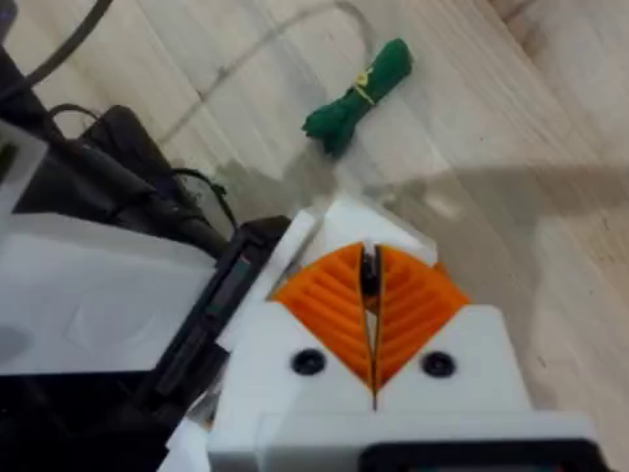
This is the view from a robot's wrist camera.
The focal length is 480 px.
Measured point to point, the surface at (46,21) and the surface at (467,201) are 40.4 cm apart.
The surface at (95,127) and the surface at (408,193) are 27.7 cm apart.
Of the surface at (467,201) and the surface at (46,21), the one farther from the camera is the surface at (46,21).
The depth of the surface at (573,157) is 33.5 cm.
